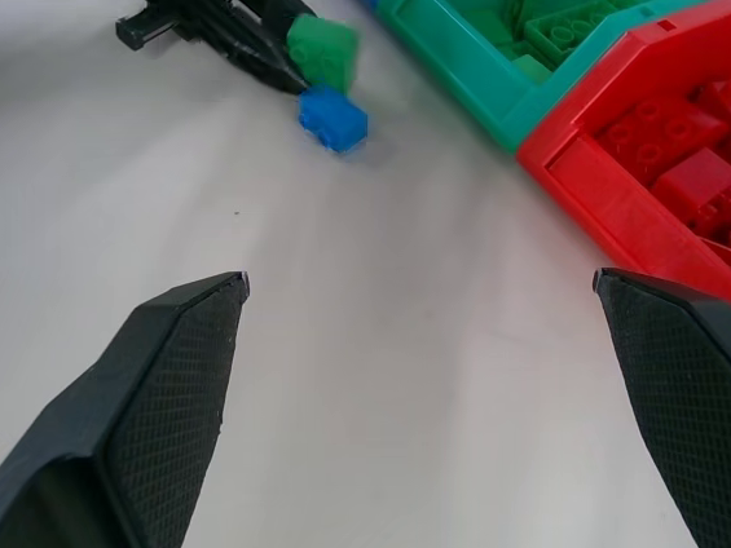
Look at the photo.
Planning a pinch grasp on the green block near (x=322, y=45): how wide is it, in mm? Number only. 35
